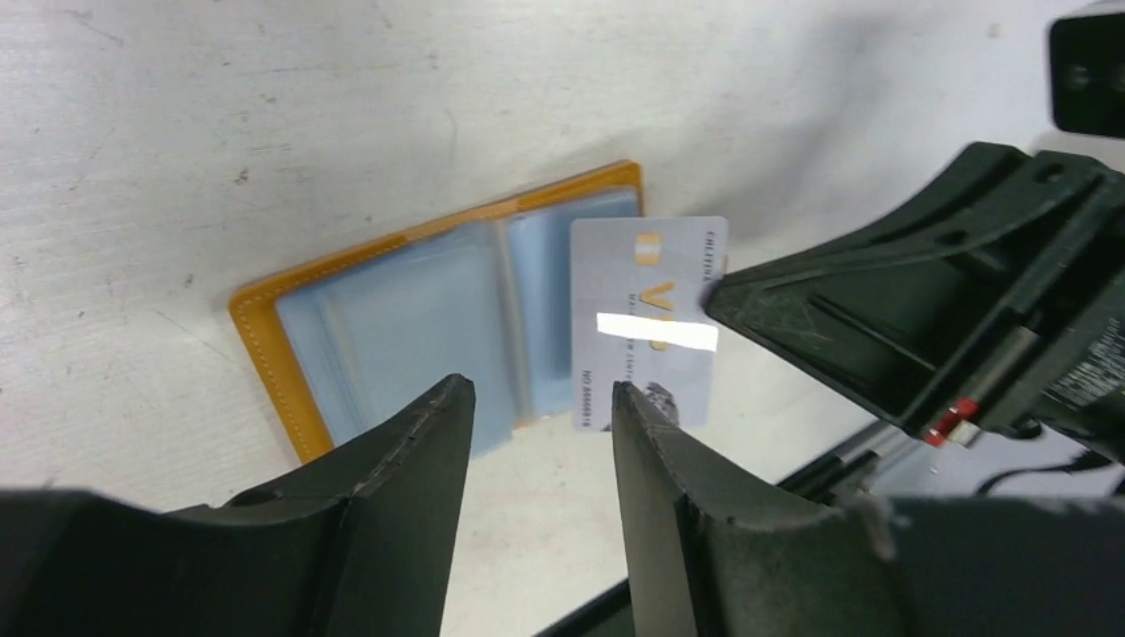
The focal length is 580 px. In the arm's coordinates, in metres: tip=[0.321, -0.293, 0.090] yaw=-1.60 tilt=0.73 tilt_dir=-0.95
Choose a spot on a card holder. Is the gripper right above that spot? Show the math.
Card holder: pixel (439, 301)
Where the gripper would land: (422, 294)
Gap right in the image ≈ 0.006 m
Gap up in the image ≈ -0.005 m
Image right, in the arm's axes = (cos(yaw), sin(yaw)) = (cos(-1.60), sin(-1.60)) = (-0.029, -1.000)
Image up, in the arm's axes = (-sin(yaw), cos(yaw)) = (1.000, -0.029)
Move = gap right * image right + gap up * image up = 0.006 * (-0.029, -1.000) + (-0.005) * (1.000, -0.029) = (-0.005, -0.006) m
New position = tip + move = (0.321, -0.293) + (-0.005, -0.006) = (0.316, -0.299) m
Distance to move = sqrt((-0.005)^2 + (-0.006)^2) = 0.008 m
Lined up (within 0.02 m)? 0.008 < 0.02, so yes
